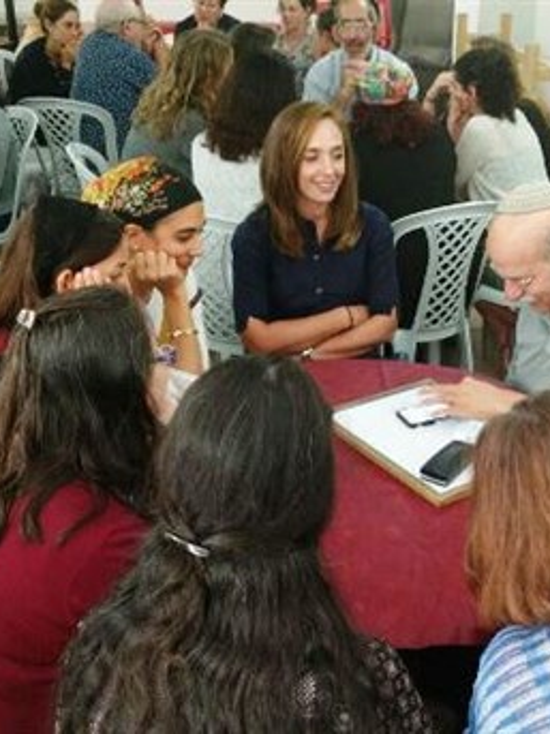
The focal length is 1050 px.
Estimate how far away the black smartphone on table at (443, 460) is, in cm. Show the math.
Endpoints: (428, 481), (469, 442)
Actual size ≈ 10.2 cm
Size in pixels = √((469 − 428)² + (481 − 442)²) = 57 px
Distance from the camera = focal length × actual size ÷ size in pixels = 1050 × 10.2 ÷ 57 = 187.9 cm
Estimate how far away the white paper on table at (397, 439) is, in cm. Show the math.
Endpoints: (338, 407), (463, 496)
Actual size ≈ 29.8 cm
Size in pixels = √((463 − 338)² + (496 − 407)²) = 153 px
Distance from the camera = focal length × actual size ÷ size in pixels = 1050 × 29.8 ÷ 153 = 204.5 cm
